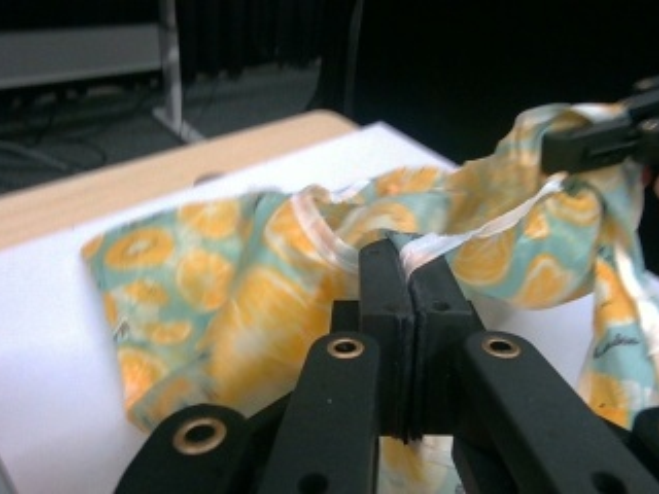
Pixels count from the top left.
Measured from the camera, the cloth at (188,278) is 31.9cm away.
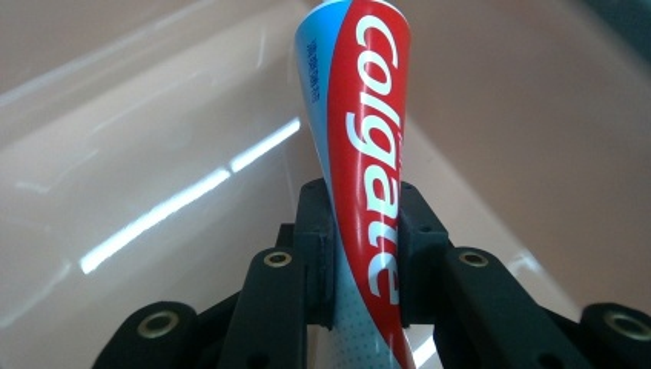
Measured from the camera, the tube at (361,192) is 8.3cm away.
